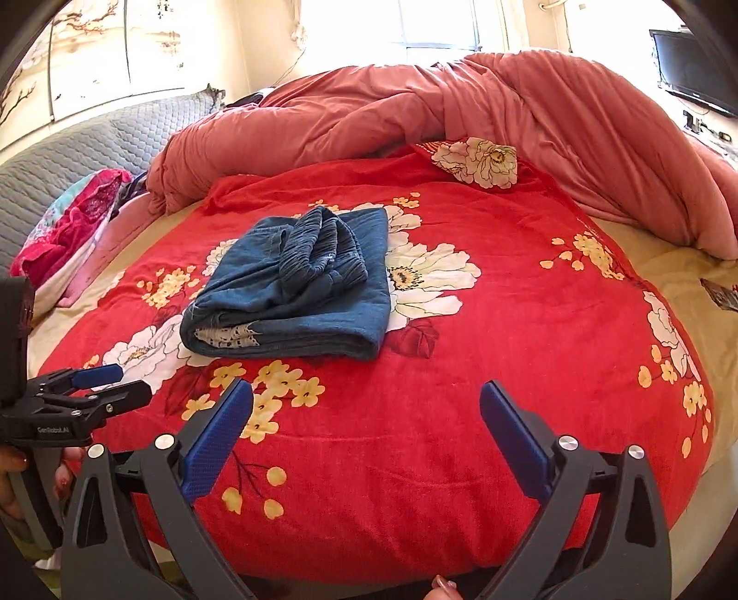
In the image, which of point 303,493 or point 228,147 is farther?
point 228,147

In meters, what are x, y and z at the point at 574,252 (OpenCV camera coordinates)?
(0.241, -0.059, 0.259)

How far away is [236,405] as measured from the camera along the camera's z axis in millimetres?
96

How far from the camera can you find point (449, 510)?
0.367 feet

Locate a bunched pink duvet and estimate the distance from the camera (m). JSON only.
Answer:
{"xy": [461, 105], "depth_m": 0.435}

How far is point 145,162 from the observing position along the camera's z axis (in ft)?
3.075

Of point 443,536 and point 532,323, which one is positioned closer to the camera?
point 443,536

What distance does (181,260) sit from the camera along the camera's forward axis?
39.3 centimetres

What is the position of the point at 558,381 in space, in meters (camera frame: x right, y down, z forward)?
(0.130, 0.052, 0.154)

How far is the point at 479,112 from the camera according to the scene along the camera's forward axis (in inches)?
17.21

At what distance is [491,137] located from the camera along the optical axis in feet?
1.496

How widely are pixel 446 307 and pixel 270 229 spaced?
214 mm

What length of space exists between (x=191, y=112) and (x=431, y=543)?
207.3cm

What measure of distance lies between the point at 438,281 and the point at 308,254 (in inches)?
4.90

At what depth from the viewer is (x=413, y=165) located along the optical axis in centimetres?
49.5

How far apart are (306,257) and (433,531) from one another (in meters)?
0.205

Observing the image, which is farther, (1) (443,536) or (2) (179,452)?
(1) (443,536)

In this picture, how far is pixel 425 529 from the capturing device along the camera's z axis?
10.7 centimetres
